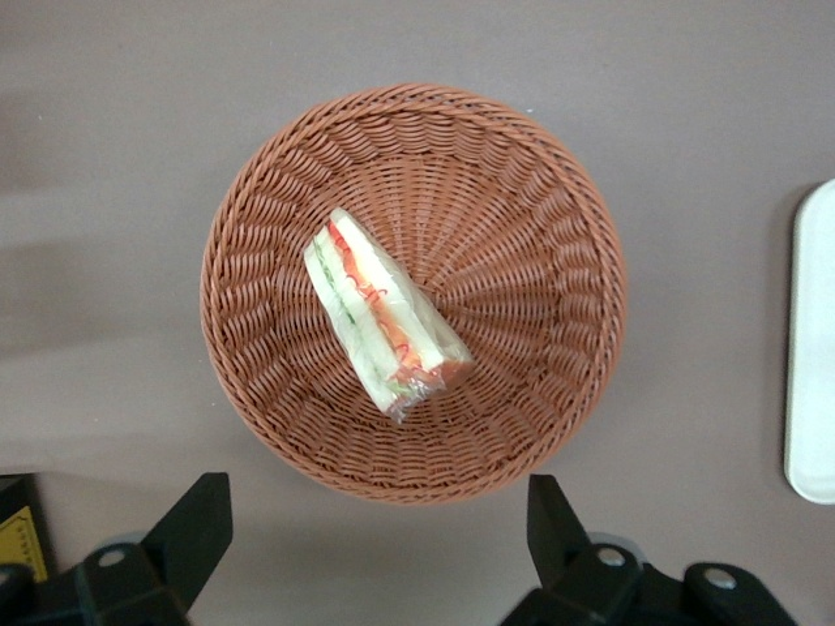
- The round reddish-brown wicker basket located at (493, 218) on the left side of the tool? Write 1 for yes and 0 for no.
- 0
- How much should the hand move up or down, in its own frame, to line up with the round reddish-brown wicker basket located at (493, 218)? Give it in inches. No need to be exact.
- 4 inches up.
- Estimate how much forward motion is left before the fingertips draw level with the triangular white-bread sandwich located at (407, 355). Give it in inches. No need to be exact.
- 5 inches.
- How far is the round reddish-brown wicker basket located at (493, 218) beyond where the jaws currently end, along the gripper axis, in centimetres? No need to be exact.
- 23 centimetres.
